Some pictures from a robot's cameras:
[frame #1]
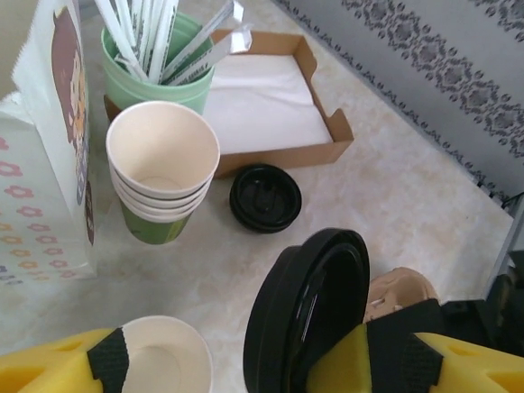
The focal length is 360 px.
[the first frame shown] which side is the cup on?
left
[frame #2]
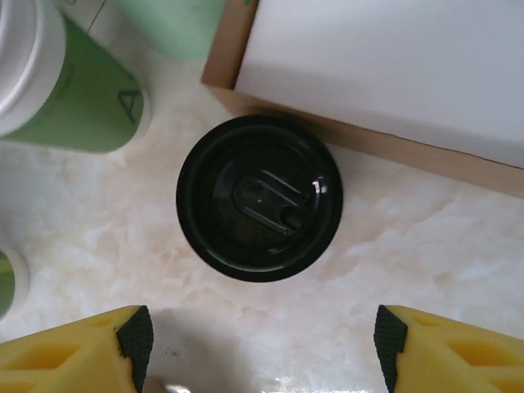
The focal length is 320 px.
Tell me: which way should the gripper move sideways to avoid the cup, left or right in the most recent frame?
right
